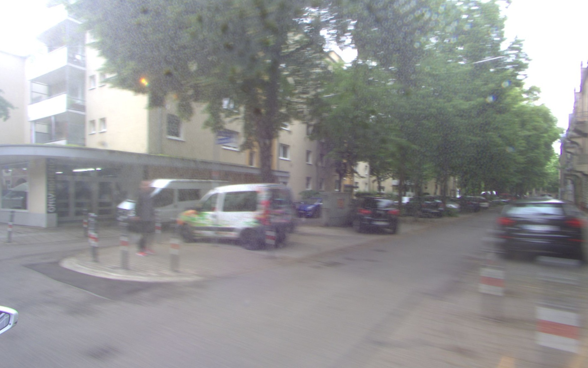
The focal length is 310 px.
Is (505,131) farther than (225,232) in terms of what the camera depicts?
Yes

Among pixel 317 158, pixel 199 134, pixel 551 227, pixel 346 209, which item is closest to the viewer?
pixel 551 227

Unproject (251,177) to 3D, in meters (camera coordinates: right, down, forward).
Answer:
(-3.41, -0.50, 24.96)

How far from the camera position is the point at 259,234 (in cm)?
819

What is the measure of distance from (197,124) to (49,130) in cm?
1213

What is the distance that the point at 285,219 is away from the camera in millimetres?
8872

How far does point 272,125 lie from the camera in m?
12.2

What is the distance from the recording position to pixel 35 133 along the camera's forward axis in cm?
2183

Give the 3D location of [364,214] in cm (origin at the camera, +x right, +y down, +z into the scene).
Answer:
(279, 117, 1220)

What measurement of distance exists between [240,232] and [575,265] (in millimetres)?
8258

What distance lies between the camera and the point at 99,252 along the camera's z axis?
7.86m

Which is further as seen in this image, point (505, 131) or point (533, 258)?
point (505, 131)

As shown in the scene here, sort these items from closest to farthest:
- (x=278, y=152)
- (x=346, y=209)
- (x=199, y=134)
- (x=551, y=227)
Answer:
(x=551, y=227)
(x=346, y=209)
(x=199, y=134)
(x=278, y=152)

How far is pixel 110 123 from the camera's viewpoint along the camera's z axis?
19.0m

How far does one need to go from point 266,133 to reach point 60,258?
7.44 metres

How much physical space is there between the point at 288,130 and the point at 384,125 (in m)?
15.6

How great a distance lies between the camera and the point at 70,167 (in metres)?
19.3

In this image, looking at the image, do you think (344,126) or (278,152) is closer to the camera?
(344,126)

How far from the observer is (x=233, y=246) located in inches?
340

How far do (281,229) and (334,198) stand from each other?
6.99 metres

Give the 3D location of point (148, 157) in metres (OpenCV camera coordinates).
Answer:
(-7.30, -1.25, 15.55)

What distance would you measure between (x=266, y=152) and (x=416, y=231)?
7205 millimetres

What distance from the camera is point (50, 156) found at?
13863 millimetres
